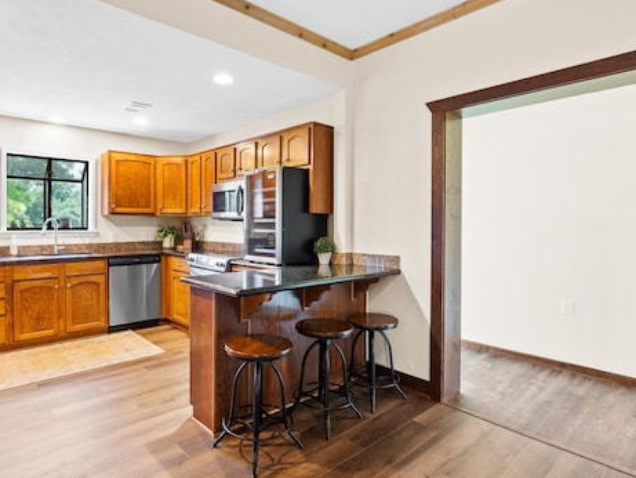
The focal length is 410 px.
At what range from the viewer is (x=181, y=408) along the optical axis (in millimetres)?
2864

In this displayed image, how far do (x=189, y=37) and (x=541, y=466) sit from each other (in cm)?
329

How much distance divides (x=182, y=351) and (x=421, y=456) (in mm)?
2594

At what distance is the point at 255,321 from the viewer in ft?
8.96

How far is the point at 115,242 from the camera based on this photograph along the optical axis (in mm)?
5340

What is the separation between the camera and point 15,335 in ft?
13.1

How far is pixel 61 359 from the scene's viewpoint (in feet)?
12.2

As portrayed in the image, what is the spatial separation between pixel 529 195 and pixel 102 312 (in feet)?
15.3

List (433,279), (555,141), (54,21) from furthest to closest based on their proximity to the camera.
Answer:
(555,141), (433,279), (54,21)

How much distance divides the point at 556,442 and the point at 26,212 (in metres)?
5.54

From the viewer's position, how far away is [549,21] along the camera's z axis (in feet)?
8.78

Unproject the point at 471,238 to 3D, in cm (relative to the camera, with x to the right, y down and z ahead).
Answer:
(157, -1, 446)

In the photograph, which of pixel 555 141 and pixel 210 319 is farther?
pixel 555 141

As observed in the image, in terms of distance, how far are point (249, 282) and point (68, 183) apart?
12.6 ft

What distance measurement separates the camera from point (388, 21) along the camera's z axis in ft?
10.6

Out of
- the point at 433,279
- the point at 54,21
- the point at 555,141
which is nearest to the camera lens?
the point at 54,21

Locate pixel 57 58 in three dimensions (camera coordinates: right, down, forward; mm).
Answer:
(-1966, -1355, 2904)

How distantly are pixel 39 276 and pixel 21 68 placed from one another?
2.16m

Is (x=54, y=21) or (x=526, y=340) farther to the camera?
(x=526, y=340)

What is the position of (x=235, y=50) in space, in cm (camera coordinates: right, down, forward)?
(-60, -135, 287)

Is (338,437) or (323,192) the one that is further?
(323,192)

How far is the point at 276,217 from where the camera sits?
12.2 ft

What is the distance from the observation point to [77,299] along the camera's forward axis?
4441mm
